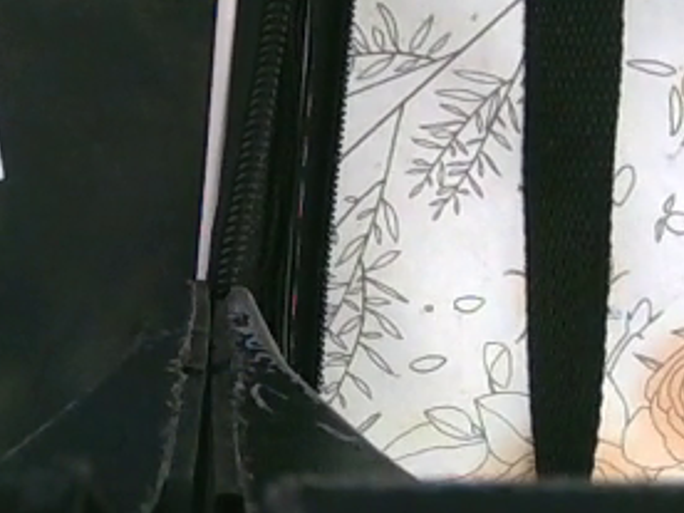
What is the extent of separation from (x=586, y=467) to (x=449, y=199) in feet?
0.208

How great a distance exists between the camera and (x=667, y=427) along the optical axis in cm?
21.5

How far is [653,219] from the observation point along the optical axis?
0.207 metres

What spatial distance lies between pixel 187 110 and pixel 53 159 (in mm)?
28

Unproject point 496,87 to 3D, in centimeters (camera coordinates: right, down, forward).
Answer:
(3.1, -3.5, 20.2)

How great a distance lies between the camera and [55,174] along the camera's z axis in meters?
0.186

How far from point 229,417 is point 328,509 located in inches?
2.39

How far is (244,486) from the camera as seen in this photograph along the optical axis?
7.5 centimetres

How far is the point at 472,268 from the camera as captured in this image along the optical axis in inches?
8.22

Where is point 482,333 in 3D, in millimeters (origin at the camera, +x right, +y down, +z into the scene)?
(29, 16, 211)

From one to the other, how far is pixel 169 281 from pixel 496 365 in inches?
2.87

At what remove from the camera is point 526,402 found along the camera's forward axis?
8.42 inches

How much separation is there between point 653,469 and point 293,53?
11.7 centimetres

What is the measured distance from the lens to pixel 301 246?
0.191m

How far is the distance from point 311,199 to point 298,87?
0.074ft

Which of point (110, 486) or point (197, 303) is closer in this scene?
point (110, 486)

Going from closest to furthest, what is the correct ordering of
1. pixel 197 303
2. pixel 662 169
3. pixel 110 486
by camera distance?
pixel 110 486 → pixel 197 303 → pixel 662 169

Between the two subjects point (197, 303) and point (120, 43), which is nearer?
point (197, 303)

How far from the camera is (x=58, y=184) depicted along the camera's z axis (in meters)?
0.186

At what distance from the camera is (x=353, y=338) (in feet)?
0.693

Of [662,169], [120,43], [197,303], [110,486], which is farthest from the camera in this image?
[662,169]

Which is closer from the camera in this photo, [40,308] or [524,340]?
[40,308]

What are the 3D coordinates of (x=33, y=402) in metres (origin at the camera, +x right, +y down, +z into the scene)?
(-0.061, 0.029, 0.188)
